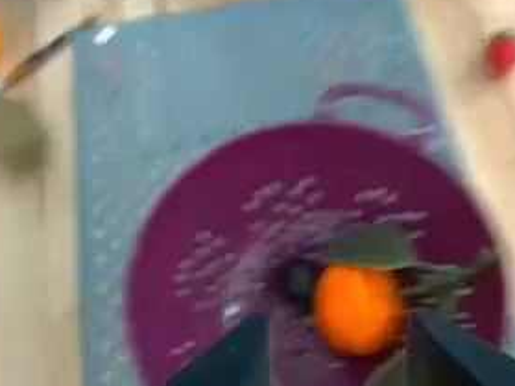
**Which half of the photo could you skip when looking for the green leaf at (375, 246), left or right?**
left

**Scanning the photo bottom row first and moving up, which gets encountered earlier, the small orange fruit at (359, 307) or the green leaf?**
the small orange fruit

